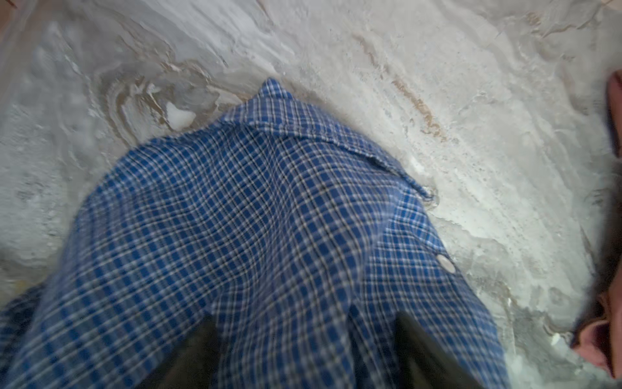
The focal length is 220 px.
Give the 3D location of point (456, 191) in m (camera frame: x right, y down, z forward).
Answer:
(0.137, -0.007, 0.197)

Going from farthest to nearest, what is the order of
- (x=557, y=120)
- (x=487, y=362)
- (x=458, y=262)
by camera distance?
(x=557, y=120), (x=458, y=262), (x=487, y=362)

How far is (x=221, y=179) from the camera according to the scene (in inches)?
5.87

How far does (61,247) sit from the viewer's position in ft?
0.461

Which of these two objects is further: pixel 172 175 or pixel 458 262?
pixel 458 262

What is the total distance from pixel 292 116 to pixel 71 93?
0.499 feet

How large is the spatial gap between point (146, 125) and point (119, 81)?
0.115 feet

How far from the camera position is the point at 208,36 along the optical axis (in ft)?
0.556

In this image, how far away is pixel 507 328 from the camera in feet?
0.640

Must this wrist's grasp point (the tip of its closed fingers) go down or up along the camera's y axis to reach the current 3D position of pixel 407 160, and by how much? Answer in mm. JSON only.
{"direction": "up", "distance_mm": 83}

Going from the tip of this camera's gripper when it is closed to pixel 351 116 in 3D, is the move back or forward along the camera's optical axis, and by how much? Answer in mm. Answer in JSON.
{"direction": "forward", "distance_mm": 91}

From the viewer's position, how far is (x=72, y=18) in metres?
0.153

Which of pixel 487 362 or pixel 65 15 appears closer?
pixel 487 362

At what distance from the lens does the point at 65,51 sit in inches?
5.92

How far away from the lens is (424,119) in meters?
0.198

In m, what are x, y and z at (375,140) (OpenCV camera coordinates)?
(0.060, -0.047, 0.187)

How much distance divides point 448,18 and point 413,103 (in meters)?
0.096

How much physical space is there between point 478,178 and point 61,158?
1.077 feet

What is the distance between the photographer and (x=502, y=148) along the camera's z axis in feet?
0.689

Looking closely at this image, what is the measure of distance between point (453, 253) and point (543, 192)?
0.118 m

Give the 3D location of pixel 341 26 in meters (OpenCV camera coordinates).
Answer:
(0.032, -0.142, 0.191)

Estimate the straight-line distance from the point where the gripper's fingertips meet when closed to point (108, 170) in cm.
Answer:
16.0

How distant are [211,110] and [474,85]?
24.3cm

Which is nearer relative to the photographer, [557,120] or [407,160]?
[407,160]

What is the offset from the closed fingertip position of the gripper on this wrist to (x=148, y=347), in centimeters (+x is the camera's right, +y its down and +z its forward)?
(-7.2, 1.3, 0.7)

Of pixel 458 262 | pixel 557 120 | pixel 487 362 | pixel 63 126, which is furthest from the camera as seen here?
pixel 557 120

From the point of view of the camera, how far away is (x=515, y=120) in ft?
0.709
